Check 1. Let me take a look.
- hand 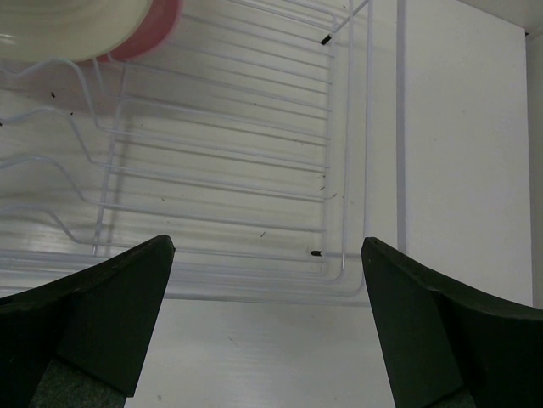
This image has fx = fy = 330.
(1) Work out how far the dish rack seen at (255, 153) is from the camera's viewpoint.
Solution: 0.32 metres.
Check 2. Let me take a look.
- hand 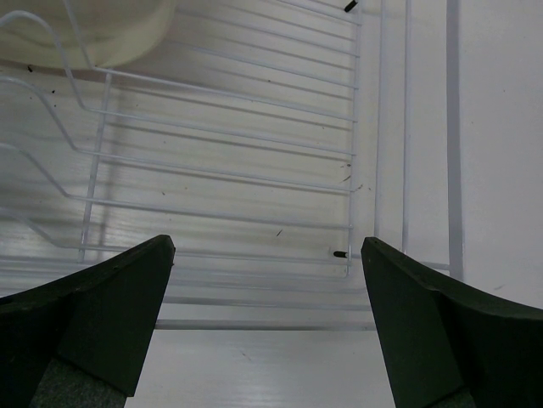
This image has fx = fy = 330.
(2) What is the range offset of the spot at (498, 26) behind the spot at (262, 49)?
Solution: 0.09 metres.
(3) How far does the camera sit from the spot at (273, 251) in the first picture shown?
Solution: 0.32 metres.
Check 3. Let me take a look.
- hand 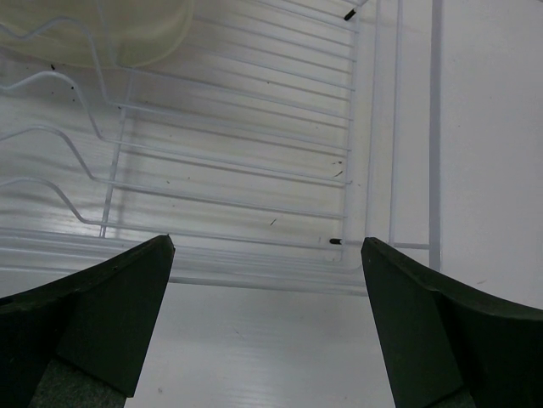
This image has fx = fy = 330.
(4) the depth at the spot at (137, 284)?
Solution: 0.12 metres.
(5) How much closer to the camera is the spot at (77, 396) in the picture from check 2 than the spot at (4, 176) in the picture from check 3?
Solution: 0.16 metres.
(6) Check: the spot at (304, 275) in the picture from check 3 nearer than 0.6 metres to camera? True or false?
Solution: True.
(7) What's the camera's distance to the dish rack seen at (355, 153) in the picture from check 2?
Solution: 0.30 metres.
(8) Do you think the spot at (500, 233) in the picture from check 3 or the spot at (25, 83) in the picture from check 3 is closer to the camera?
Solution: The spot at (25, 83) in the picture from check 3.
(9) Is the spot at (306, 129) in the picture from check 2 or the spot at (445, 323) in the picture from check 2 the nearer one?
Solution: The spot at (445, 323) in the picture from check 2.
